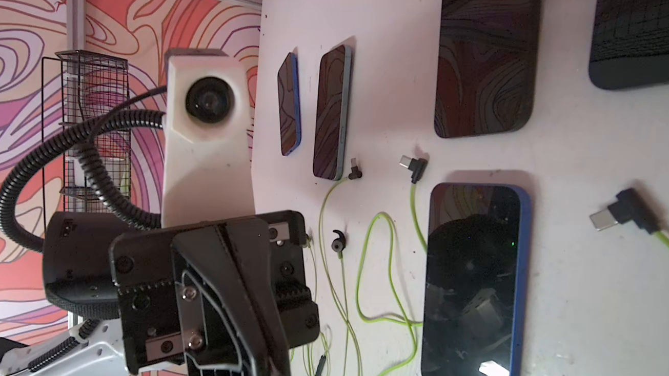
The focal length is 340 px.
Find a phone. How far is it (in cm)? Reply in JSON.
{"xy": [479, 215], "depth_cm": 23.3}
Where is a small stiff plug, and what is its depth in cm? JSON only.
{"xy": [630, 209], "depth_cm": 16.1}
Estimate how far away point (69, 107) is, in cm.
69.0
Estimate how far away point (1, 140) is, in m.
0.679
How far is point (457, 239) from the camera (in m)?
0.251
